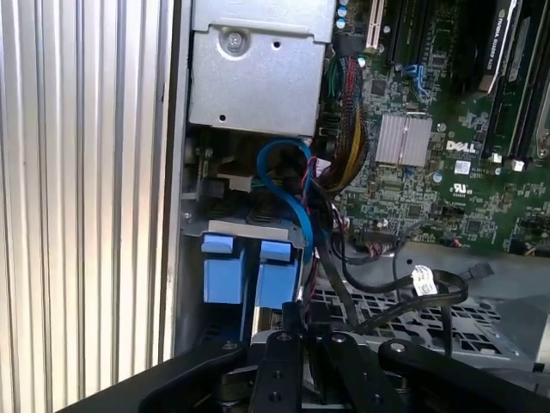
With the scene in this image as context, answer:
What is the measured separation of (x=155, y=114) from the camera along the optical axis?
0.332 m

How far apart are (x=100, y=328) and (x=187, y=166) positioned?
28.7cm

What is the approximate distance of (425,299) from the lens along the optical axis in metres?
0.198

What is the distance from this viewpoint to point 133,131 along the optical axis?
33.6 centimetres

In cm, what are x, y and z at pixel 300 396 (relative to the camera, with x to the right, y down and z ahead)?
(0.6, 4.5, 8.2)

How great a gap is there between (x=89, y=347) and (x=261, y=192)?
0.971ft

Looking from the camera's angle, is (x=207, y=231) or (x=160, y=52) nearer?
(x=207, y=231)

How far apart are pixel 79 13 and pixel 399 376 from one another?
0.388 meters

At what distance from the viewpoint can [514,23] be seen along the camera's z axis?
8.64 inches

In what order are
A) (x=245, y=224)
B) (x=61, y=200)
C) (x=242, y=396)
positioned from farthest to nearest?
1. (x=61, y=200)
2. (x=245, y=224)
3. (x=242, y=396)

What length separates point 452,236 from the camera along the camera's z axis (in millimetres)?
306

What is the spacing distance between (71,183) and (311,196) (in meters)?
0.259

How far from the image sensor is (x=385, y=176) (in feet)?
1.016

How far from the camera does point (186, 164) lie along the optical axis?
0.189 m

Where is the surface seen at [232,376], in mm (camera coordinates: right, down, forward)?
(-13, 51, 103)

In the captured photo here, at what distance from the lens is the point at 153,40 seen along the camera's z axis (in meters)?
0.319

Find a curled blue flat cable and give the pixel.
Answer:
[297,207]

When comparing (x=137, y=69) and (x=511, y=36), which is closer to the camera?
(x=511, y=36)
